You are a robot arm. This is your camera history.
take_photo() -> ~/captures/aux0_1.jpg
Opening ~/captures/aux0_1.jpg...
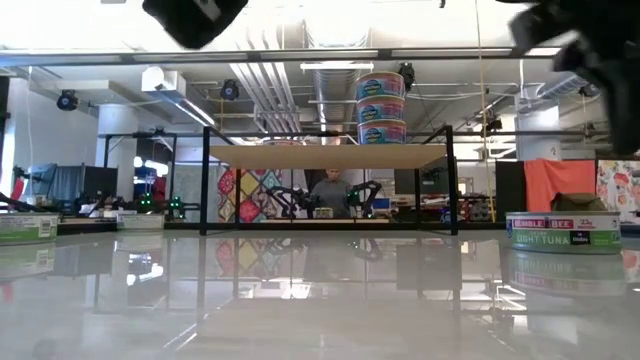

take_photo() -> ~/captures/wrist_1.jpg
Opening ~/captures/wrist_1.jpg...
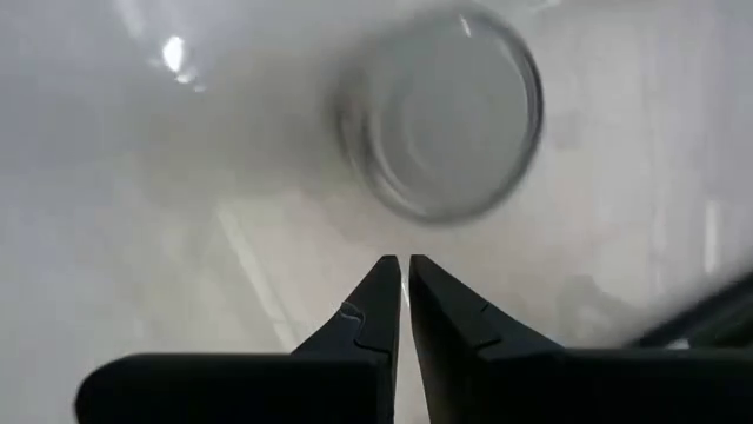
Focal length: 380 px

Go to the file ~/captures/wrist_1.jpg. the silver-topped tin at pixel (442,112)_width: 4.0 inches.
